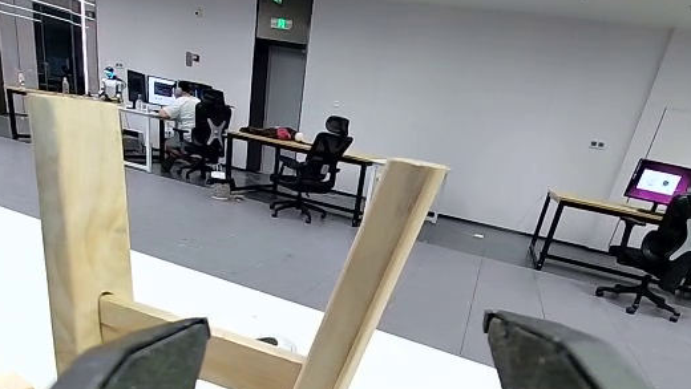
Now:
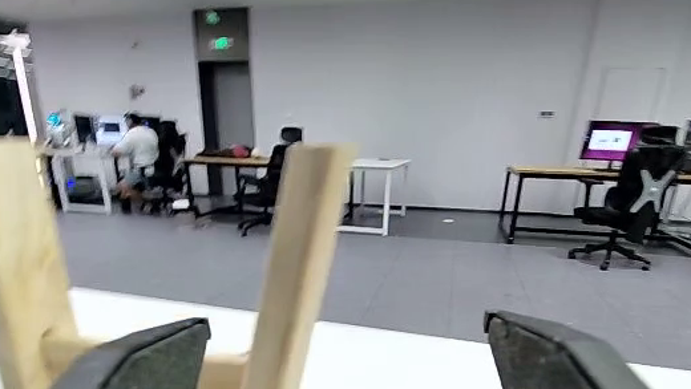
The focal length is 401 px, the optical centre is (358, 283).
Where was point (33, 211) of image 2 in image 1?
[110, 174]
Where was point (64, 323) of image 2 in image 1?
[123, 286]
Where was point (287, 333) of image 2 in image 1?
[352, 341]
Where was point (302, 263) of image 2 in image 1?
[382, 273]
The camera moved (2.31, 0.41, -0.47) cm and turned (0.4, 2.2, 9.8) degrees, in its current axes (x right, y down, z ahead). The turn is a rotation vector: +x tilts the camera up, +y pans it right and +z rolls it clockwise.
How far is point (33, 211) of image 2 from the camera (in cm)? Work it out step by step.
In image 1: (110, 174)
Lens distortion: small
Corrected for the turn = (110, 174) rotated by (-0.4, -2.2, -9.8) degrees = (73, 220)
Parallax in x = 73 - 33 = 40 px
Pixels from centre = 73 - 358 = -285 px
Depth = (focal length * move right - pixels from centre * move ahead) / parallax = (401 * 2.31 - (-285) * (-0.47)) / 40 = (926.31 - 133.95) / 40 = 792.36 / 40 = 19.8 cm
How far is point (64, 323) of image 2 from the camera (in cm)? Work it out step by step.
In image 1: (123, 286)
Lens distortion: small
Corrected for the turn = (123, 286) rotated by (-0.4, -2.2, -9.8) degrees = (106, 331)
Parallax in x = 106 - 64 = 42 px
Pixels from centre = 106 - 358 = -252 px
Depth = (focal length * move right - pixels from centre * move ahead) / parallax = (401 * 2.31 - (-252) * (-0.47)) / 42 = (926.31 - 118.44) / 42 = 807.87 / 42 = 19.2 cm
